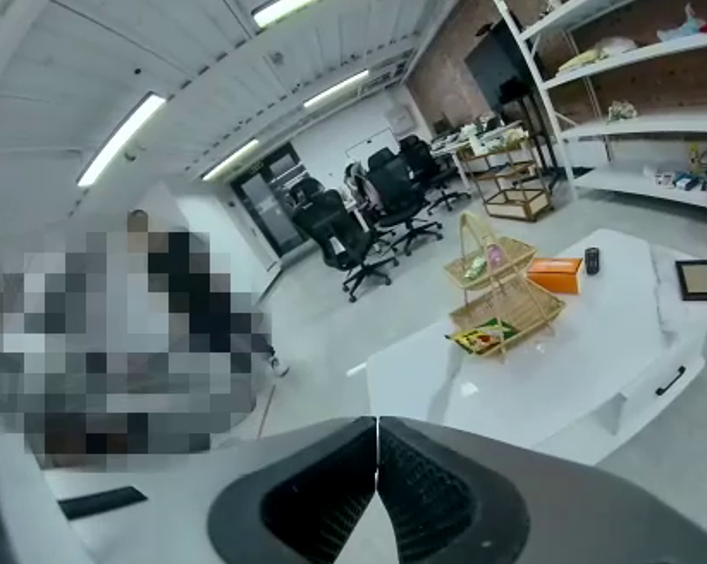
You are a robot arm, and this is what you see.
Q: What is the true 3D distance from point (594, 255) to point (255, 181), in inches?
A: 217.2 inches
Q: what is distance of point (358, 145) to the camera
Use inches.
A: 189.5 inches
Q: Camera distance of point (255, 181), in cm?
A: 499.4 centimeters
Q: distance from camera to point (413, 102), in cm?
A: 461.2 centimeters
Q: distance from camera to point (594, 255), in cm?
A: 61.0 centimeters
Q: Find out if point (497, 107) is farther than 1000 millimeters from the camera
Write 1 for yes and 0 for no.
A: 1
